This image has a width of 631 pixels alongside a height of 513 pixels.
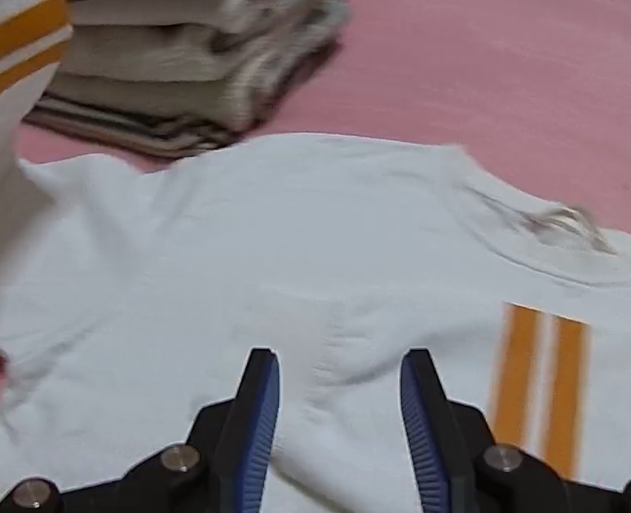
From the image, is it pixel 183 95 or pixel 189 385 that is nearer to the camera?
pixel 189 385

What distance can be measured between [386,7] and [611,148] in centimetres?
30.4

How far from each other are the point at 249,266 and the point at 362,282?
0.063 meters

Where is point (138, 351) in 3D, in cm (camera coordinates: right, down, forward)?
(-9.2, 4.9, 24.4)

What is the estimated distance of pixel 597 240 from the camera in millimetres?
282

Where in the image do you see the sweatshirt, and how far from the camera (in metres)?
[304,258], 0.279 metres

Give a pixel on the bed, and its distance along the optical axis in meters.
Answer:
(622, 62), 0.452 meters

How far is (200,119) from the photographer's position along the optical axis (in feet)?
1.142

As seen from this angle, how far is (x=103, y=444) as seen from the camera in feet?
0.706

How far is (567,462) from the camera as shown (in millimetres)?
198

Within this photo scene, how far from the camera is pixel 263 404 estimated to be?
3.95 inches

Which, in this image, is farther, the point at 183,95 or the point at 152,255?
the point at 183,95

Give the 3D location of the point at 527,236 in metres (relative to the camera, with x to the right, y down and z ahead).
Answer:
(0.129, -0.011, 0.286)

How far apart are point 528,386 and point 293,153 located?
0.206 m

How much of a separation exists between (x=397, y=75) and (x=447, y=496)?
405mm

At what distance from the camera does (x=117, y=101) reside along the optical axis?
0.363m

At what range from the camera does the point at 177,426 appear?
0.220 meters

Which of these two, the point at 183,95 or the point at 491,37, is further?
the point at 491,37

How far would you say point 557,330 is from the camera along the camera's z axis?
244 mm
